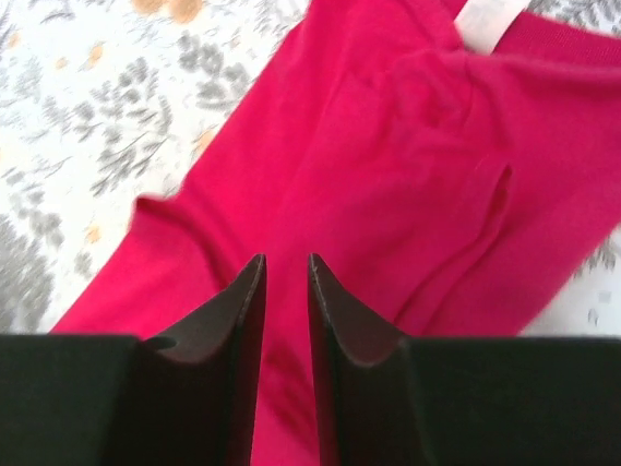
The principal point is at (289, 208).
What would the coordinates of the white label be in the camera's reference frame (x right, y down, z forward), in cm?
(9.5, -9.3, 20.2)
